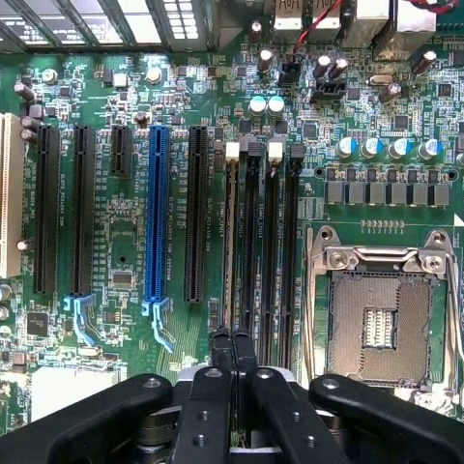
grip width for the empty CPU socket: 48 mm
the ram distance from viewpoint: 197 mm
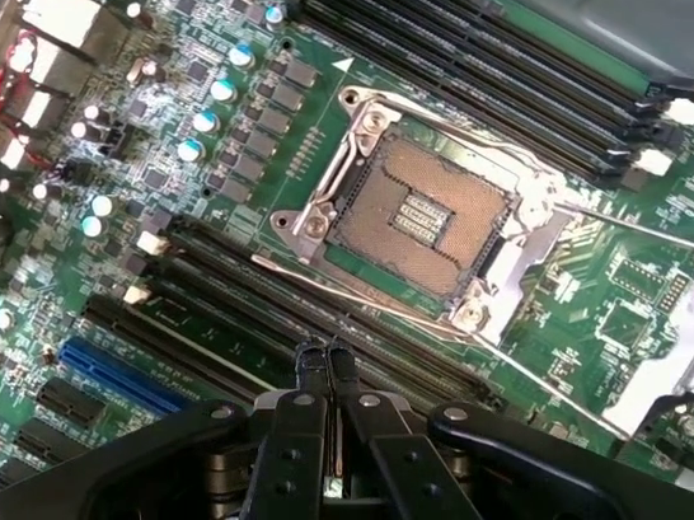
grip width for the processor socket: 58 mm
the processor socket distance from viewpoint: 197 mm
